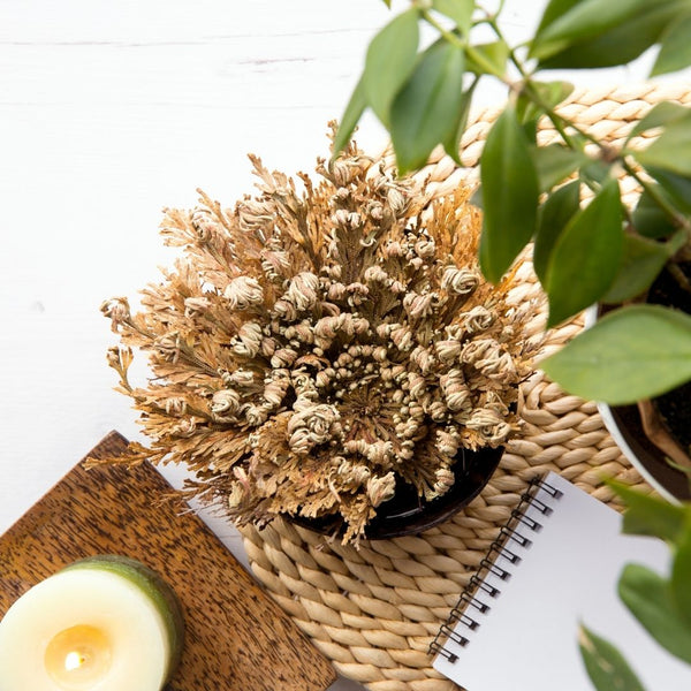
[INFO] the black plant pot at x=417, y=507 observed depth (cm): 70
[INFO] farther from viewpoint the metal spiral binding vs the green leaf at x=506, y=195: metal spiral binding
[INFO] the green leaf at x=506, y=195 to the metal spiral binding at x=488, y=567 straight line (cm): 31
